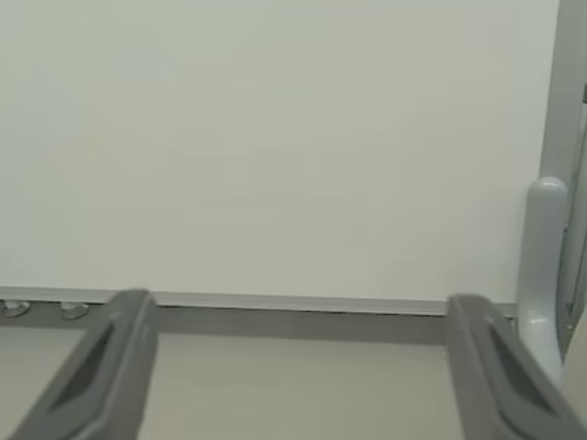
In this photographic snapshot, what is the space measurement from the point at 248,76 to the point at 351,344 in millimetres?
358

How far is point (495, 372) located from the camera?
92 millimetres

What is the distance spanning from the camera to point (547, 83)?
706 millimetres

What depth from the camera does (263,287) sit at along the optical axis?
866 millimetres

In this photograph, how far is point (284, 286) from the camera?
859 millimetres

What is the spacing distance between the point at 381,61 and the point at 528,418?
2.165 feet

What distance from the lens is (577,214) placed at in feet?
2.488

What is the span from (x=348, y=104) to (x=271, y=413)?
34.6cm

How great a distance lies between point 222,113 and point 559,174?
13.76 inches

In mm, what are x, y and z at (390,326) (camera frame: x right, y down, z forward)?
(122, 136, 929)

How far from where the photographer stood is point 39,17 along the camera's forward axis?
742mm

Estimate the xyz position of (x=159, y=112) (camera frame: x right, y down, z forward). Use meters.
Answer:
(-0.143, -0.113, 0.774)

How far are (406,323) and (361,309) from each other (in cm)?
9.9

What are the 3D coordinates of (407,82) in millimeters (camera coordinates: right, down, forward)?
(111, -134, 724)

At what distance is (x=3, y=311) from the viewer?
1.009m

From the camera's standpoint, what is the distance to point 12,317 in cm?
100.2

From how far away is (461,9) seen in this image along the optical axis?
684 mm
